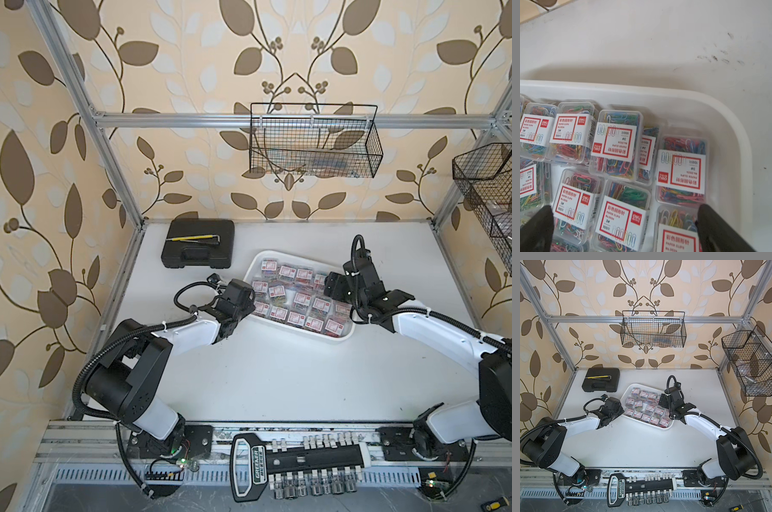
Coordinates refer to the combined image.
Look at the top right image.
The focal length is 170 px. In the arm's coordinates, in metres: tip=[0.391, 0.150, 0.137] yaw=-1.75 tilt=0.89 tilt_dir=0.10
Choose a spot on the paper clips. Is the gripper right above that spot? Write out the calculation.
Paper clips: at (614, 137)
Going straight down, the gripper lands at: (654, 205)
Offset right in the picture ≈ -0.041 m
Offset up in the picture ≈ 0.068 m
Picture right, in the arm's axes = (cos(yaw), sin(yaw)) = (cos(-1.75), sin(-1.75)) = (-0.178, -0.984)
Picture up, in the arm's axes = (-sin(yaw), cos(yaw)) = (0.984, -0.178)
Move = offset right × picture right + offset up × picture up = -0.041 × (-0.178, -0.984) + 0.068 × (0.984, -0.178) = (0.074, 0.028) m
Goal = tip + move = (0.391, 0.150) + (0.074, 0.028) = (0.465, 0.178) m
Length of the move = √(0.074² + 0.028²) = 0.079 m
Lined up (within 0.02 m)? 0.079 ≥ 0.02, so no
